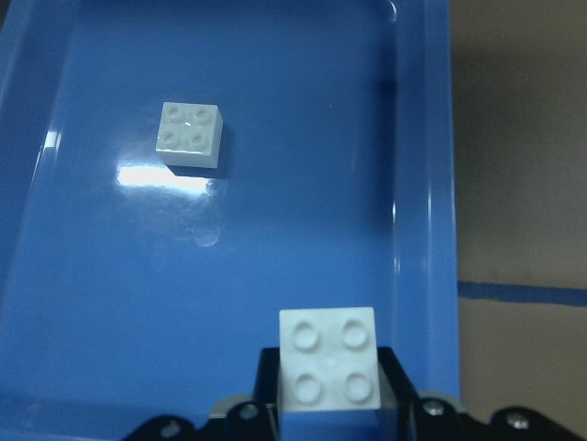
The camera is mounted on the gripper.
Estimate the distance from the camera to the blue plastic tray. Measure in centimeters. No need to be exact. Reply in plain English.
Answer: It's roughly 24 centimeters from the lens.
